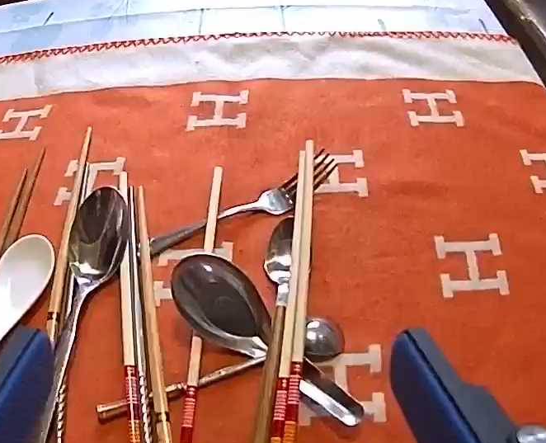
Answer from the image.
is the camera less than 0.29 m away from the spot at pixel <197, 47>
Yes or no? no
What distance is there between the spot at pixel <289, 262> and the spot at pixel <197, 47>? Use metres. approximately 0.246 m
How far is the spot at pixel <483, 407> away from the spot at pixel <163, 369>? Use metres. approximately 0.206 m
the depth at the spot at pixel <477, 237>? Use metres. approximately 0.311 m
From where this photo was taken, how far away is the spot at pixel <483, 407>? Use metres. approximately 0.088 m
